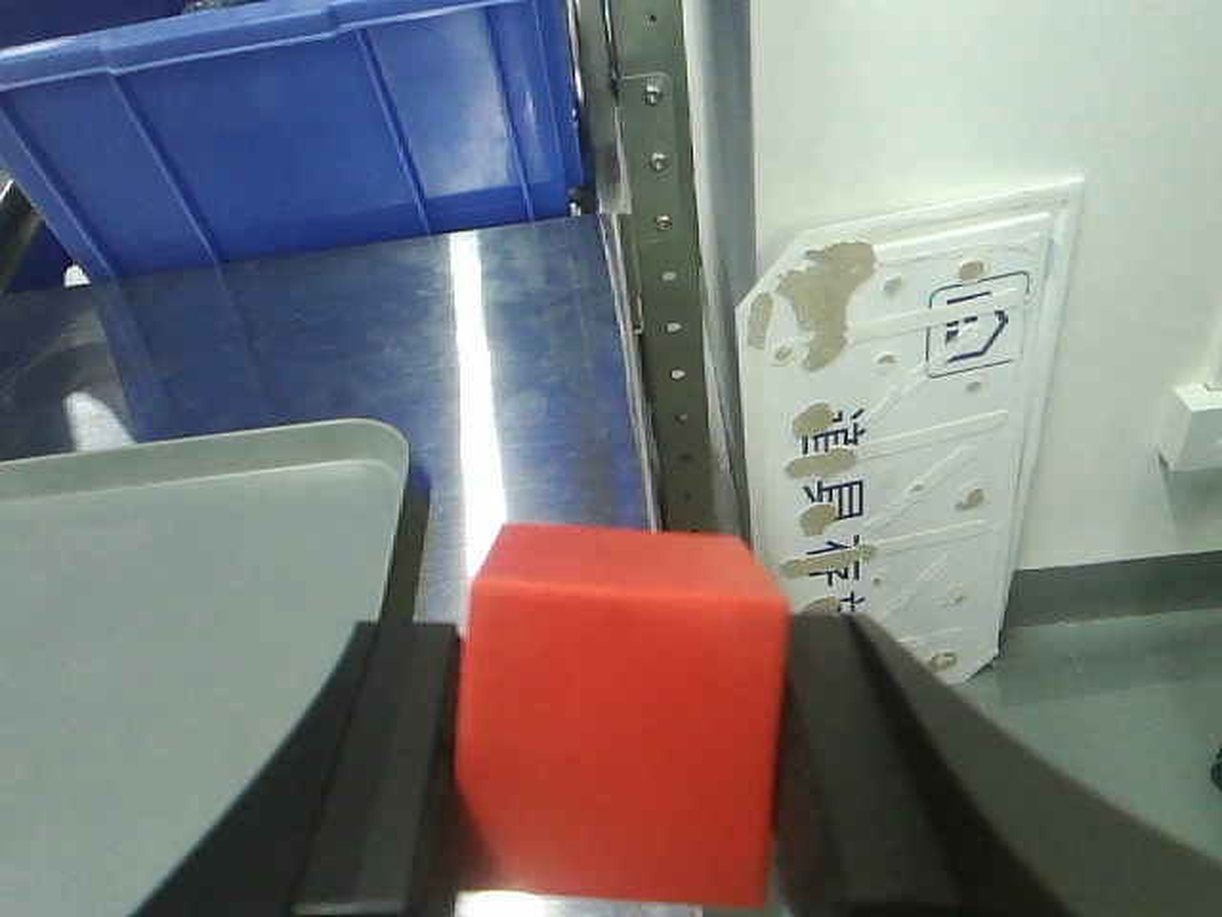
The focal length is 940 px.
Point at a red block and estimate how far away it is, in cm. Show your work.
Pixel: (625, 650)
Endpoints: (459, 701), (777, 725)
Span in the image = √((777 - 459)² + (725 - 701)²) = 319 px
Actual span ≈ 3.2 cm
Distance = focal length · actual span / span in the image = 940 · 3.2 / 319 = 9.4 cm
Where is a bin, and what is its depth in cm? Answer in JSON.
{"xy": [176, 138], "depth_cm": 54.7}
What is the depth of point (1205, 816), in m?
1.078
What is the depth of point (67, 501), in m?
0.416
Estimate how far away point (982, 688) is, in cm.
123.9
